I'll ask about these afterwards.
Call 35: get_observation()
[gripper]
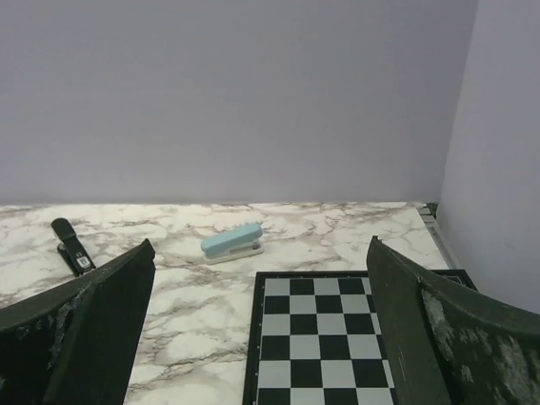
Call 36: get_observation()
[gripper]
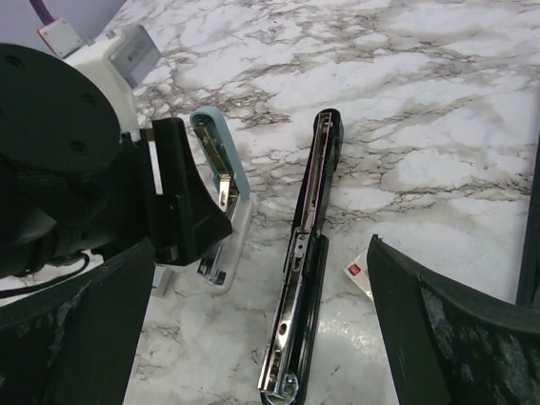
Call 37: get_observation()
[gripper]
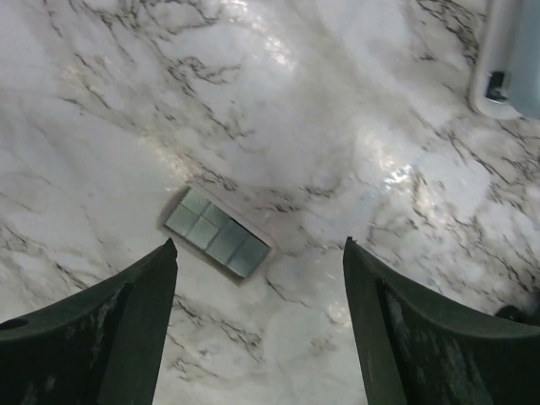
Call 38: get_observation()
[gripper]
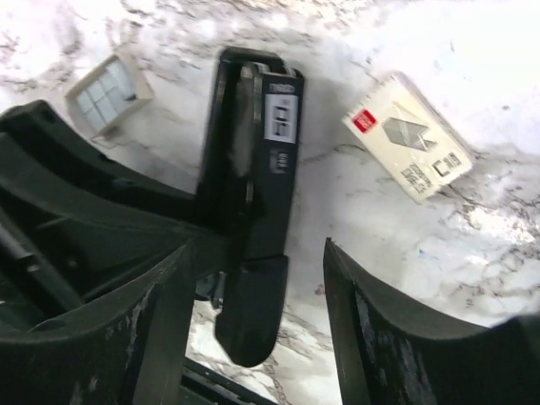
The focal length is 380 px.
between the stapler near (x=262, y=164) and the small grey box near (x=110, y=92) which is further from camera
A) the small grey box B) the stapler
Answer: A
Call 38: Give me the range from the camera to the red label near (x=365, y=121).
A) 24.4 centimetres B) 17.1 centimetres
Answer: B
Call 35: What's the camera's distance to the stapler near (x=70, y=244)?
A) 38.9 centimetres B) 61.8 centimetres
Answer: B
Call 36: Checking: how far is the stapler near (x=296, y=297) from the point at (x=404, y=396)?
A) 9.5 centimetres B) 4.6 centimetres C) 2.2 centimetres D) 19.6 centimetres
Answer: D
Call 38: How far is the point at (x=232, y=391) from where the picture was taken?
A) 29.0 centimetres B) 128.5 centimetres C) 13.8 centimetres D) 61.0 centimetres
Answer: A
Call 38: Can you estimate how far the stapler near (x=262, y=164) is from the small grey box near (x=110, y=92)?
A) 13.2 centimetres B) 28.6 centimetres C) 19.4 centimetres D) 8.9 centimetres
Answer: A
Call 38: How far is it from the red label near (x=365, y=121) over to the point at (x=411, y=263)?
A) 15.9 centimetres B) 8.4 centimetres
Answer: B
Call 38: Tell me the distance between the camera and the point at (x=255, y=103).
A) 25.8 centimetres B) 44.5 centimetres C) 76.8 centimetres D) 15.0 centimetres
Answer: D
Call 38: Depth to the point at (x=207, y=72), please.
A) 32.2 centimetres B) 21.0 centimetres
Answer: B
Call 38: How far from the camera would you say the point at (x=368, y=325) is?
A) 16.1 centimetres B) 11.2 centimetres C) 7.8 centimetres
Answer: C
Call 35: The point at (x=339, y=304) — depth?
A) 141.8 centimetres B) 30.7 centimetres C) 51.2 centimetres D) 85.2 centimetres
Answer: C
